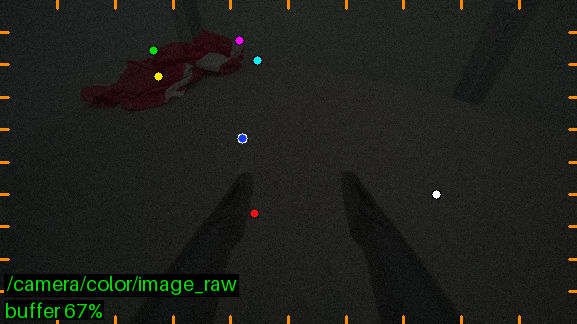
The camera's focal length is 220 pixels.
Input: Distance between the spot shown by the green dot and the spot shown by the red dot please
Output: 85.6 centimeters
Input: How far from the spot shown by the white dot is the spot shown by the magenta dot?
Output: 89.6 centimeters
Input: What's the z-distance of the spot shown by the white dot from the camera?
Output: 19.7 centimeters
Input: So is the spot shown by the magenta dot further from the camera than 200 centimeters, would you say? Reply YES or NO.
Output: NO
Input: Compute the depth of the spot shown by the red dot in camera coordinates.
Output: 19.7 centimeters
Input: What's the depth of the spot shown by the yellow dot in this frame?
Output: 36.5 centimeters
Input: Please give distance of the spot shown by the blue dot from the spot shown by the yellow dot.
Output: 22.0 centimeters
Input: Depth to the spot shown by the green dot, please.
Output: 77.9 centimeters
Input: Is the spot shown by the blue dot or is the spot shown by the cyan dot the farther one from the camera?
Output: The spot shown by the cyan dot
